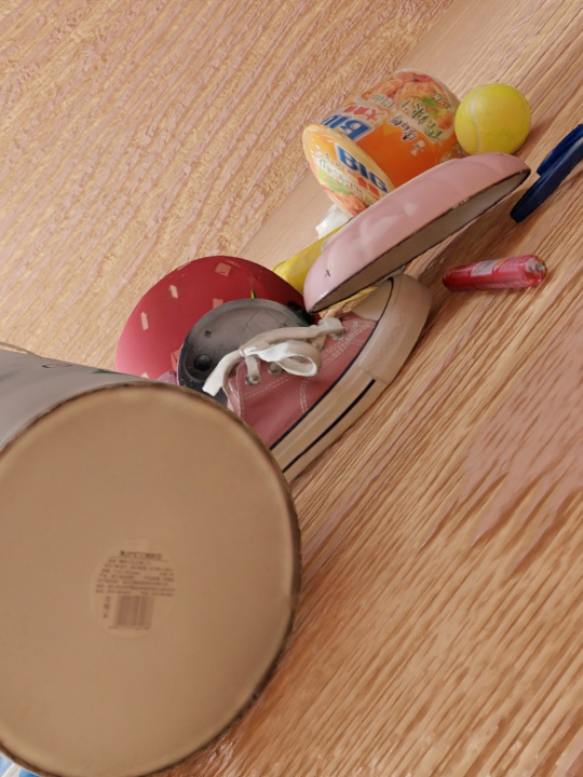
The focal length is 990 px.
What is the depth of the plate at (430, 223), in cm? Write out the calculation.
Endpoints: (303, 300), (520, 159)
Actual span ≈ 19.5 cm
Span in the image = √((520 − 303)² + (300 − 159)²) = 259 px
Distance = focal length × actual span / span in the image = 990 × 19.5 / 259 = 74.5 cm
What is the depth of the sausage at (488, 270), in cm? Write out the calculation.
Endpoints: (442, 281), (547, 268)
Actual span ≈ 6.8 cm
Span in the image = √((547 − 442)² + (281 − 268)²) = 106 px
Distance = focal length × actual span / span in the image = 990 × 6.8 / 106 = 63.5 cm
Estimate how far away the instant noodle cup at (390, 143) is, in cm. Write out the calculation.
Endpoints: (315, 178), (457, 98)
Actual span ≈ 15.6 cm
Span in the image = √((457 − 315)² + (178 − 98)²) = 163 px
Distance = focal length × actual span / span in the image = 990 × 15.6 / 163 = 94.7 cm
